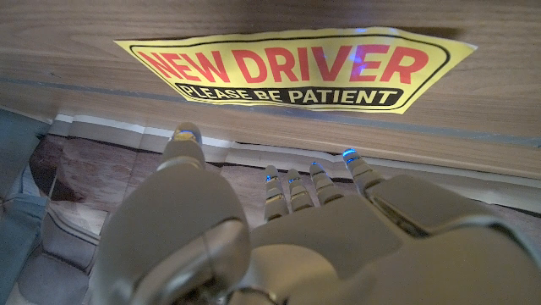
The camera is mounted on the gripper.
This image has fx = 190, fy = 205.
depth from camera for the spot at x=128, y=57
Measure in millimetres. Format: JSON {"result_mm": 191}
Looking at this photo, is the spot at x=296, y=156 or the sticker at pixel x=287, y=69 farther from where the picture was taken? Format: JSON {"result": "spot at x=296, y=156"}
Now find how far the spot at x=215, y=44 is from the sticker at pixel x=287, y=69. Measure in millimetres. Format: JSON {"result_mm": 61}
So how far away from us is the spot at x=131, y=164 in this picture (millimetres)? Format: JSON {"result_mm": 457}
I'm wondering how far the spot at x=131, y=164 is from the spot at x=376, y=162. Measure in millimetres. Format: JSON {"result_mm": 547}
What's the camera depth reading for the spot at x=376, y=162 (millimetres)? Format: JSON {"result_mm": 347}
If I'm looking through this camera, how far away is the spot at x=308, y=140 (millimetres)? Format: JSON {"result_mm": 325}
